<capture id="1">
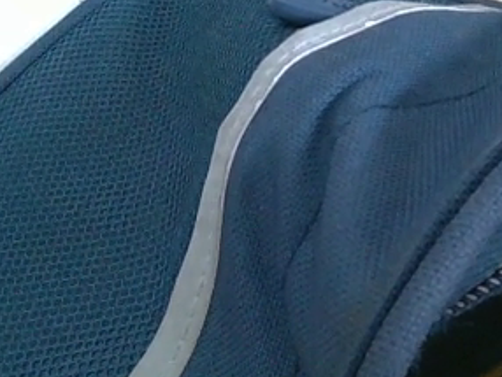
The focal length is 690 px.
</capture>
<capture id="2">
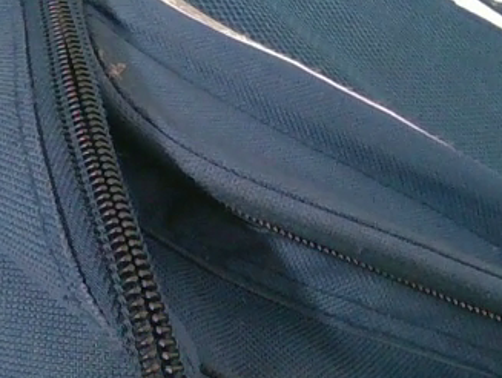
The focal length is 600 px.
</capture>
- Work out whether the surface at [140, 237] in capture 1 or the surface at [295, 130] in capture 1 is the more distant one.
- the surface at [140, 237] in capture 1
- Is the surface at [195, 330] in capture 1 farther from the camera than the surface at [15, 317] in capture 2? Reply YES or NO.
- YES
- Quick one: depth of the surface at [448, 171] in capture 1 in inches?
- about 3.3 in
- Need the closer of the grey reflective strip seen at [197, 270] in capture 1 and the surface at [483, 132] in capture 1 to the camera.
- the surface at [483, 132] in capture 1
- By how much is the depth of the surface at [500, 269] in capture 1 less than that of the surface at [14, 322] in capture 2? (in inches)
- 0.9 in
